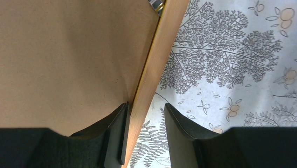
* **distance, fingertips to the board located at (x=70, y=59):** 3 inches
